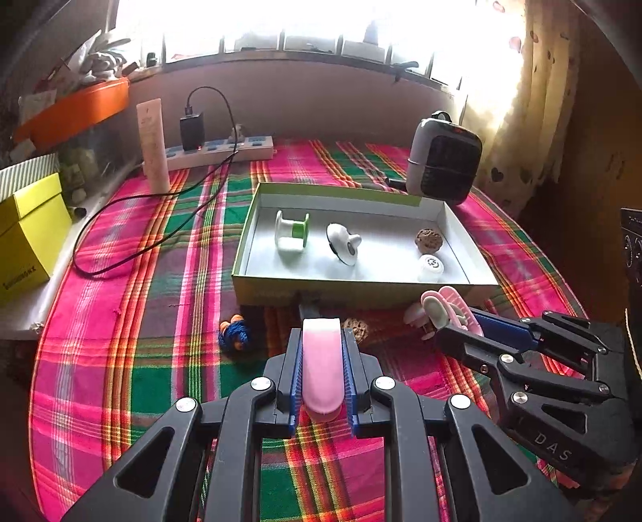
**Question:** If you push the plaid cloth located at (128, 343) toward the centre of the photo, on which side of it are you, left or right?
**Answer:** left

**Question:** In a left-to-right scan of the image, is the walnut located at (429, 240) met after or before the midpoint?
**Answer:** after

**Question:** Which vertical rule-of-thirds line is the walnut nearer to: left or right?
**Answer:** right

